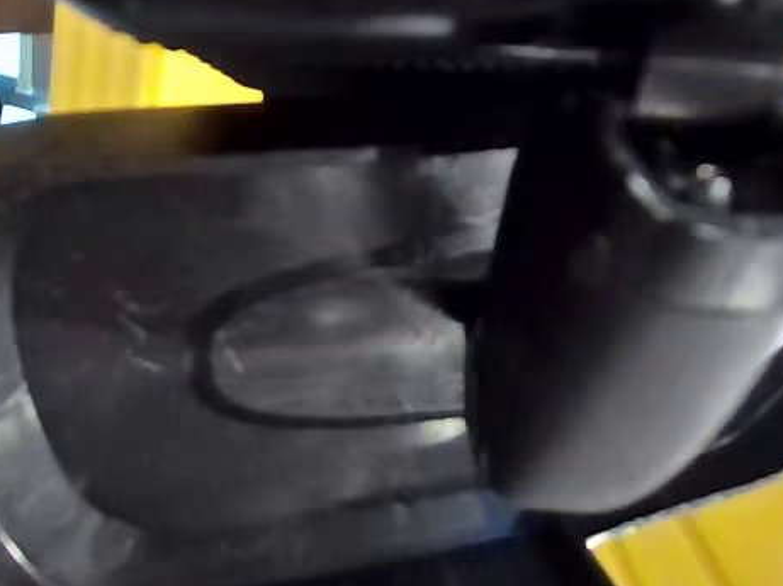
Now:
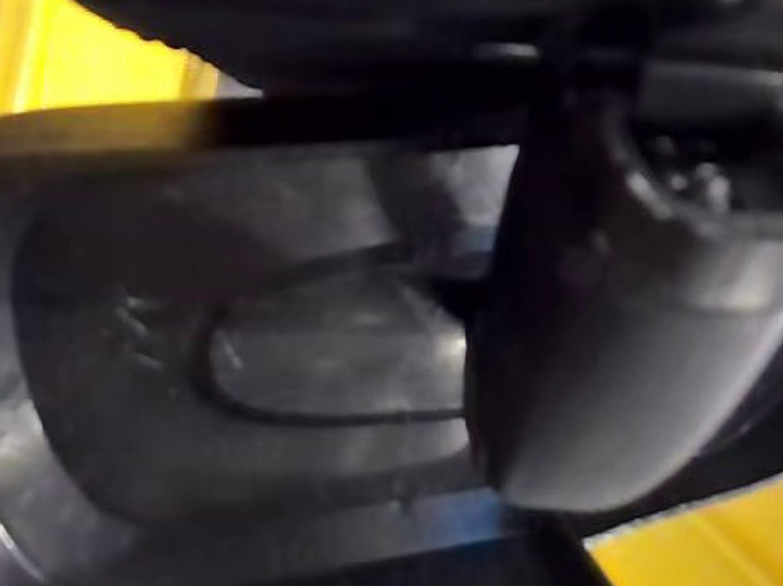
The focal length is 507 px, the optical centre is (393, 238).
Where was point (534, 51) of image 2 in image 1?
on the gripper
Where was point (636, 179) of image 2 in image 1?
on the gripper
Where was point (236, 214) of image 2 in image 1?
moved
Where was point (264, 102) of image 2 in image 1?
on the gripper
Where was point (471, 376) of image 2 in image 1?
on the gripper
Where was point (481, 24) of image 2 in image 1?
on the gripper
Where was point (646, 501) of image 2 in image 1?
on the gripper
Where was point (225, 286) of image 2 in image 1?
moved
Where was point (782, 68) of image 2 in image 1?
on the gripper
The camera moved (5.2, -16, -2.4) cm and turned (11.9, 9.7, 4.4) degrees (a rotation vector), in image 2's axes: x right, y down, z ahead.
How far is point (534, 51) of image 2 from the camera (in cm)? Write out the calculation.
Same point in image 1: it moves with the camera, so can't triangulate
Depth by eye ≈ 5.5 cm
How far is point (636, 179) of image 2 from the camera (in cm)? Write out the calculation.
Same point in image 1: it moves with the camera, so can't triangulate
Depth by eye ≈ 4.7 cm
